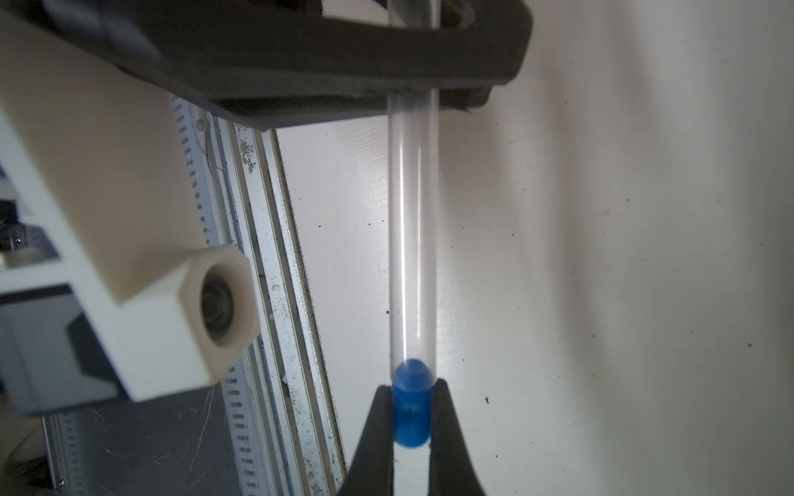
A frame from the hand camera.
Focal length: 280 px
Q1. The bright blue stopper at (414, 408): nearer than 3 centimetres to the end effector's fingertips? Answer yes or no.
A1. Yes.

